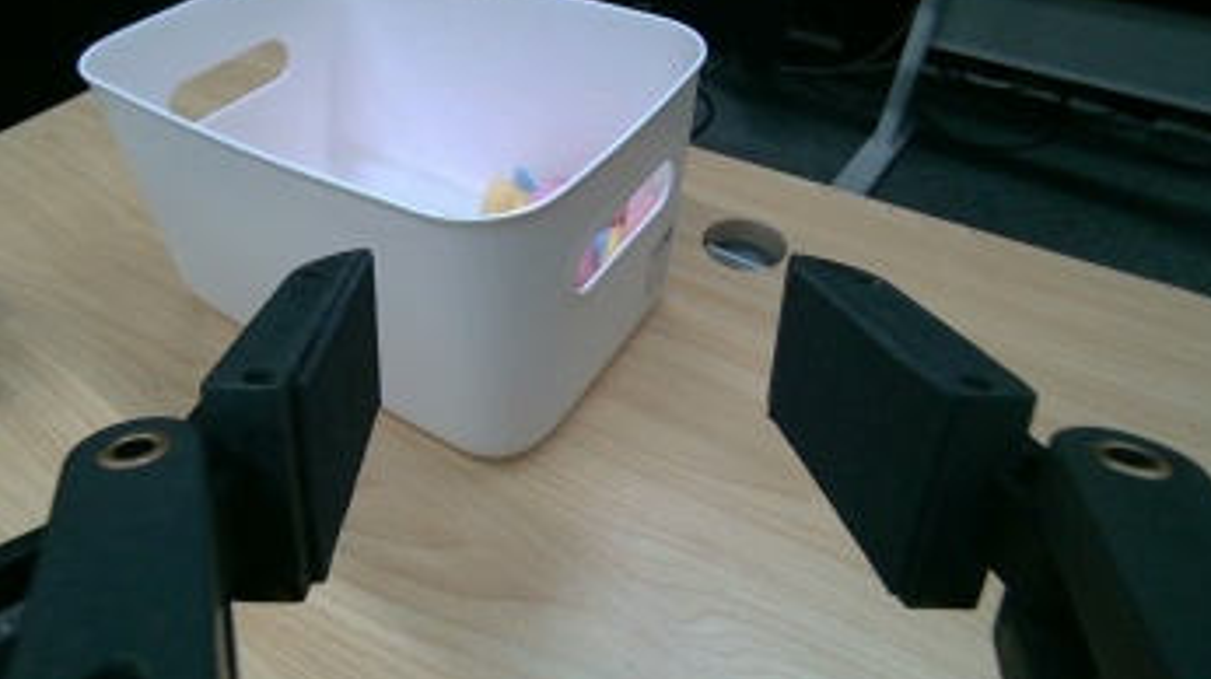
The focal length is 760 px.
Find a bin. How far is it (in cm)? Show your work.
Position in the image: (568, 390)
Edge pixels: (112, 132), (665, 257)
Span in the image = sqrt((665 - 112)**2 + (257 - 132)**2) = 567 px
True span ~ 26.4 cm
Depth = focal length * true span / span in the image = 760 * 26.4 / 567 = 35.4 cm
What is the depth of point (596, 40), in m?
0.378
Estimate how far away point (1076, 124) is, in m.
1.707
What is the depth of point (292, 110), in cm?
46.6
